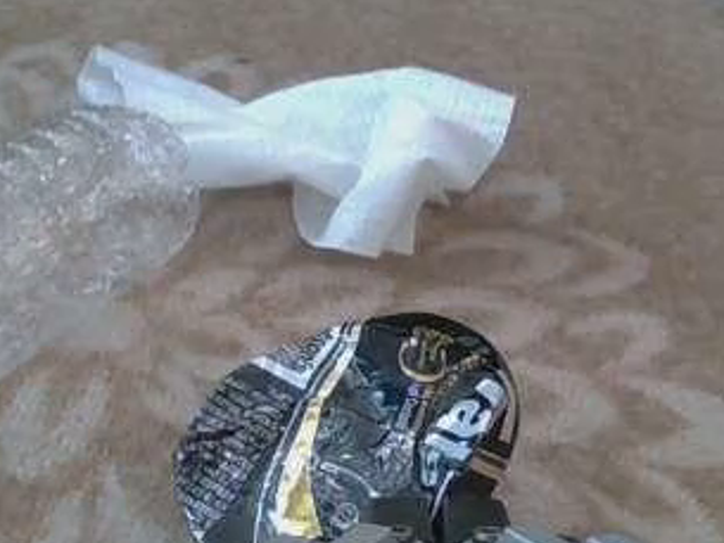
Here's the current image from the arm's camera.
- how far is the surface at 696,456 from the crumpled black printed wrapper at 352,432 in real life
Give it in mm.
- Approx. 139 mm.
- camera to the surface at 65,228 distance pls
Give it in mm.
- Approx. 296 mm.
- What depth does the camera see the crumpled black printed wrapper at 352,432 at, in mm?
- Approx. 233 mm.
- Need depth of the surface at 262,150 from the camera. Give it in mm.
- Approx. 356 mm.
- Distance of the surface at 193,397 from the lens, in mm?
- Approx. 297 mm.
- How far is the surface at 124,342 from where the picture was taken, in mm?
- Approx. 312 mm.
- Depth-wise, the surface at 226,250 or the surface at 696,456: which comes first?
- The surface at 696,456.
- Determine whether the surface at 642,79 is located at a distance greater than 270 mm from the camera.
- Yes.
